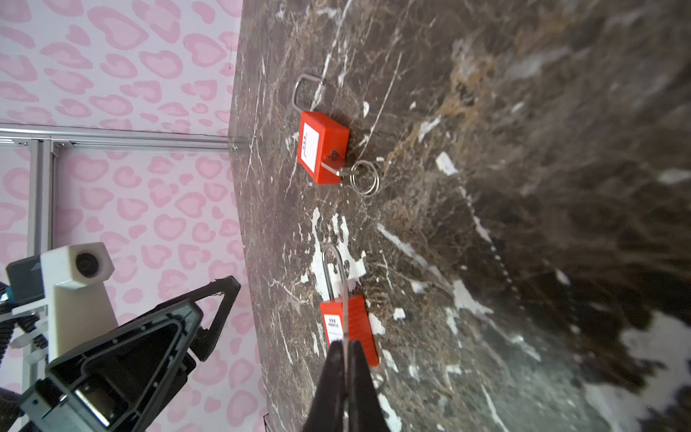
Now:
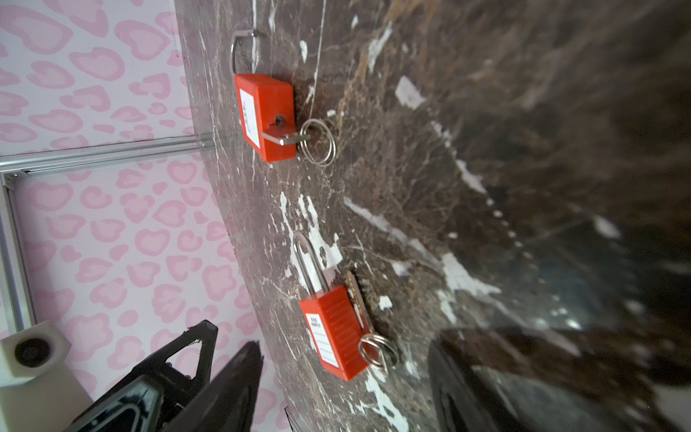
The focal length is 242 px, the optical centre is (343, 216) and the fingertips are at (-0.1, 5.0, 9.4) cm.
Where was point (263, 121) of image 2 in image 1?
[322, 153]
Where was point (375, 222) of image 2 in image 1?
[402, 248]
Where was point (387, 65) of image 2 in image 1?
[432, 141]
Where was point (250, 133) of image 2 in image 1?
[306, 158]
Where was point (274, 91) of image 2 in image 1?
[336, 132]
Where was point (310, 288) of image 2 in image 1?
[331, 293]
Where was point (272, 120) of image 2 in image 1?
[329, 153]
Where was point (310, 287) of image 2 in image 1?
[330, 292]
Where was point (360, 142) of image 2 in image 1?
[401, 186]
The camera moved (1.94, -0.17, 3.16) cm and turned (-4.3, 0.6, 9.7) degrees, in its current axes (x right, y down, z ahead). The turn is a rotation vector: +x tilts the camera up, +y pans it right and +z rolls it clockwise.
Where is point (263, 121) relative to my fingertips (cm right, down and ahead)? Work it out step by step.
In image 1: (322, 153)
Lens distortion: small
Without the rotation = (322, 153) rotated by (4.3, -0.6, -9.7) degrees = (307, 138)
Shift in x = 307 - 263 = 44 px
Pixels from centre = 307 - 343 = -36 px
Depth = (focal length * move right - pixels from centre * move ahead) / shift = (242 * 1.94 - (-36) * 3.16) / 44 = (469.48 - (-113.76)) / 44 = 583.24 / 44 = 13.3 cm
Right of the camera ≈ -4.4 cm
Down from the camera ≈ -4.9 cm
From the fingertips = (right, down, depth) - fingertips = (-4.4, -4.9, 13.3) - (-0.1, 5.0, 9.4) = (-4.3, -9.9, 3.9) cm
Between the fingers? no
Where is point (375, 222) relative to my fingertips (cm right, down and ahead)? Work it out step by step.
In image 1: (402, 248)
Lens distortion: small
Without the rotation = (402, 248) rotated by (4.3, -0.6, -9.7) degrees = (402, 220)
Shift in x = 402 - 375 = 27 px
Pixels from centre = 402 - 343 = 59 px
Depth = (focal length * move right - pixels from centre * move ahead) / shift = (242 * 1.94 - 59 * 3.16) / 27 = (469.48 - 186.44) / 27 = 283.04 / 27 = 10.5 cm
Right of the camera = (x - centre x) * depth / focal length = (375 - 343) * 10.5 / 242 = 1.4 cm
Down from the camera = (y - centre y) * depth / focal length = (222 - 216) * 10.5 / 242 = 0.3 cm
From the fingertips = (right, down, depth) - fingertips = (1.4, 0.3, 10.5) - (-0.1, 5.0, 9.4) = (1.5, -4.7, 1.1) cm
Between the fingers? no
